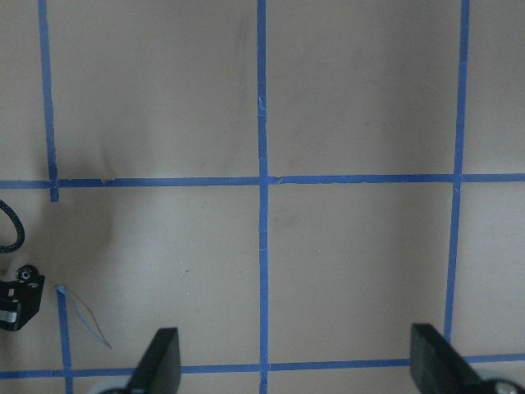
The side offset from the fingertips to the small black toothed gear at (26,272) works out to twenty-nine centimetres to the left.
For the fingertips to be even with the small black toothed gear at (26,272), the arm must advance twenty-eight centimetres.
